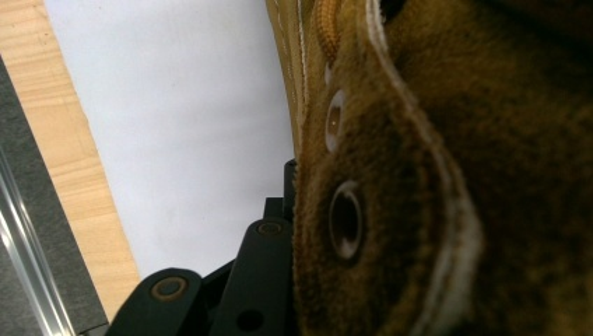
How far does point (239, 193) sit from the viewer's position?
183mm

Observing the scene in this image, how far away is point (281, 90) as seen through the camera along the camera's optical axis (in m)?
0.17

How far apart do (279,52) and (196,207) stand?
0.10m

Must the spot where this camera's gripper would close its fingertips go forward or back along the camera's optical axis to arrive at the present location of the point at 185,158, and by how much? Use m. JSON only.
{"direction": "forward", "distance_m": 0.067}

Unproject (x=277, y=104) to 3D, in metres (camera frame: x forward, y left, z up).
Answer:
(0.171, 0.011, 0.036)

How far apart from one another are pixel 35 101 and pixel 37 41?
0.116 ft

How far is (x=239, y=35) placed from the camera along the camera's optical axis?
0.16 meters

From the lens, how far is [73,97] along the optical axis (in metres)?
0.18

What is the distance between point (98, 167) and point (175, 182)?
0.06m

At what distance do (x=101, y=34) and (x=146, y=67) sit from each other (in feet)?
0.09

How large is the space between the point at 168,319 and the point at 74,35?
6.82 inches

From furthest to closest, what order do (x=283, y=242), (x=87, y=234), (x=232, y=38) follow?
(x=87, y=234), (x=232, y=38), (x=283, y=242)

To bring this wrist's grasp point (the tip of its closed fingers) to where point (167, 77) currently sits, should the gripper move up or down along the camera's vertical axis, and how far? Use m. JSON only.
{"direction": "up", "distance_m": 0.052}

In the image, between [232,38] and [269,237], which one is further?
[232,38]

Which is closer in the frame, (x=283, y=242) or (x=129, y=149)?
(x=283, y=242)

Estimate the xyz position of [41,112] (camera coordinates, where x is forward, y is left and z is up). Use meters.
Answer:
(0.187, 0.159, 0.035)

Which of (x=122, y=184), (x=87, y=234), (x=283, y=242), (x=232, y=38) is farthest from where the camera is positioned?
(x=87, y=234)

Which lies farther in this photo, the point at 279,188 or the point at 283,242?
the point at 279,188

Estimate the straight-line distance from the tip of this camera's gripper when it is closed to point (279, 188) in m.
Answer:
0.07

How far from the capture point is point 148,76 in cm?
16.7

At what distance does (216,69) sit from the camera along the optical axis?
166 mm

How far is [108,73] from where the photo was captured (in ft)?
0.55

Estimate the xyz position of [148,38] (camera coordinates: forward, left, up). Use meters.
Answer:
(0.162, 0.080, 0.070)

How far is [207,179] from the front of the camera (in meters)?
0.18

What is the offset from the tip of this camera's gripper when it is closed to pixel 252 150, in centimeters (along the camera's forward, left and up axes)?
(6.6, 3.6, 1.2)

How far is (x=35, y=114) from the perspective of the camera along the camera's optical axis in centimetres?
18.7

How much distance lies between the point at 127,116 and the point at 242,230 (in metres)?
0.09
